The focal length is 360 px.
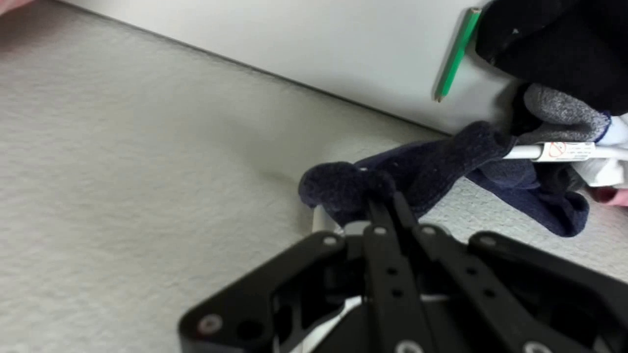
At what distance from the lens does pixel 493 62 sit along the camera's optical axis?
26.4 cm

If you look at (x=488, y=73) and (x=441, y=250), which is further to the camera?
(x=488, y=73)

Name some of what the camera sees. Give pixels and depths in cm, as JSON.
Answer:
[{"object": "grey sock", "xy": [562, 109], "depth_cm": 25.7}, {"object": "navy sock", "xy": [434, 169], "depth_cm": 17.5}]

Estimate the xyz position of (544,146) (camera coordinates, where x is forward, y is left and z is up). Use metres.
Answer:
(0.245, -0.155, 0.021)

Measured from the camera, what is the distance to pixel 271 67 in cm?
29.5

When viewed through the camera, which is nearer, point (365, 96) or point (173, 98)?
point (173, 98)

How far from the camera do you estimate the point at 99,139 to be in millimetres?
216

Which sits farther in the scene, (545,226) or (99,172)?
(545,226)

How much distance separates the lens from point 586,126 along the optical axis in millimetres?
255

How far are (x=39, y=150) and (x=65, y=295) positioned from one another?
0.09 meters

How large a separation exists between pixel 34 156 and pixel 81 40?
10.2 centimetres

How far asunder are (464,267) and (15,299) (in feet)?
0.61

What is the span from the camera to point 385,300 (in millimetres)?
86

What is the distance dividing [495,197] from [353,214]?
21.0 centimetres

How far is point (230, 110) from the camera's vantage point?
26.7cm

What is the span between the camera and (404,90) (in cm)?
30.5

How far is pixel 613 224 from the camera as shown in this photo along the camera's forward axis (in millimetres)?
368

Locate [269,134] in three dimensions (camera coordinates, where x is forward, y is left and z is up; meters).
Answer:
(0.266, 0.035, 0.032)
